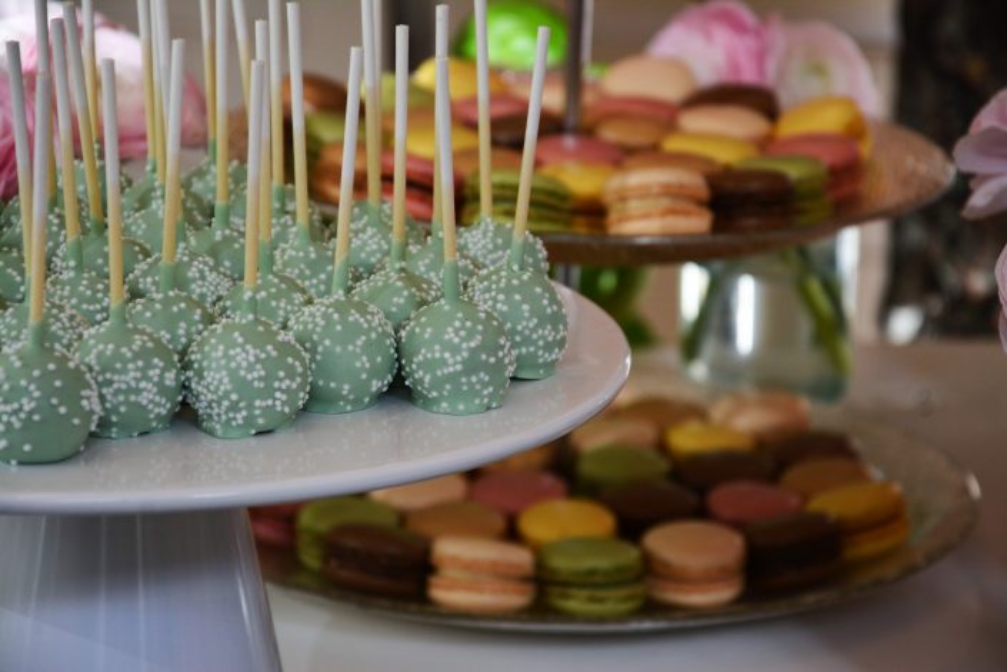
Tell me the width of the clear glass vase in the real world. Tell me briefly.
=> I'd put it at 9.5 cm.
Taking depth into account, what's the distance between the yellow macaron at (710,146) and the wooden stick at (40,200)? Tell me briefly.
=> roughly 48.5 cm
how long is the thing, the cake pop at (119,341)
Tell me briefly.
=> Maybe 12.3 cm.
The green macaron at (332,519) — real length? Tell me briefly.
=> It measures roughly 4.4 cm.
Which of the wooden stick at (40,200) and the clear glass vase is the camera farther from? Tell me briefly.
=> That would be the clear glass vase.
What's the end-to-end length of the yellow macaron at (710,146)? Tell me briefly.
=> 4.7 cm.
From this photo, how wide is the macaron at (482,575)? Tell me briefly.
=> 4.2 cm wide.
